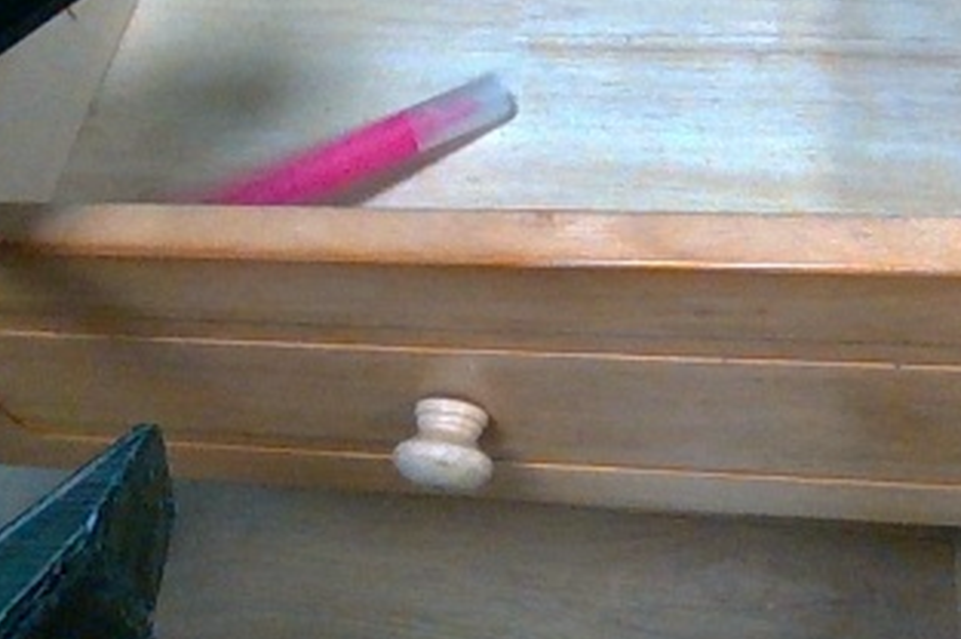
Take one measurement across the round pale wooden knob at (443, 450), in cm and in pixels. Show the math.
True size: about 2.2 cm
Endpoints: (443, 397), (443, 490)
Size in the image = 490 - 397 = 93 px
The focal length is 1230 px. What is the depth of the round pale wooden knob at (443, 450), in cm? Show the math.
Distance from the camera = focal length * true size / size in the image = 1230 * 2.2 / 93 = 29.1 cm
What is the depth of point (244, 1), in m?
0.448
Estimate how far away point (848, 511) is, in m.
0.333
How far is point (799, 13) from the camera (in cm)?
40.3
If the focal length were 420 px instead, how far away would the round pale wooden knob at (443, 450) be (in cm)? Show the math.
Distance from the camera = focal length * true size / size in the image = 420 * 2.2 / 93 = 9.9 cm
